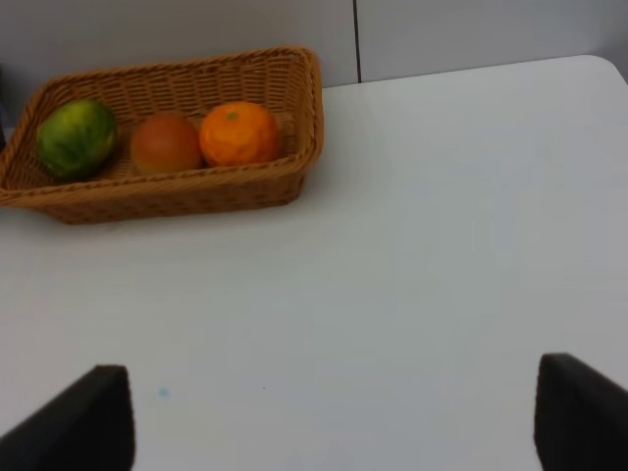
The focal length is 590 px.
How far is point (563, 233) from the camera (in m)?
0.498
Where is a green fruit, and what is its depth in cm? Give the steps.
Pixel: (77, 137)
Opposite edges: (48, 168), (108, 108)
Apparent size = √((108 − 48)² + (168 − 108)²) = 85 px
True size ≈ 8.5 cm
Depth = focal length × true size / apparent size = 590 × 8.5 / 85 = 59.0 cm
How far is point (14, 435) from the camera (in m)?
0.092
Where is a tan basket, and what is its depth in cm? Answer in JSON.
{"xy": [278, 78], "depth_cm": 64.7}
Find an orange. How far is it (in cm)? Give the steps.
Pixel: (238, 131)
Opposite edges: (200, 137), (277, 129)
Apparent size = √((277 − 200)² + (137 − 129)²) = 77 px
True size ≈ 7.4 cm
Depth = focal length × true size / apparent size = 590 × 7.4 / 77 = 56.7 cm
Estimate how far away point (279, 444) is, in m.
0.400
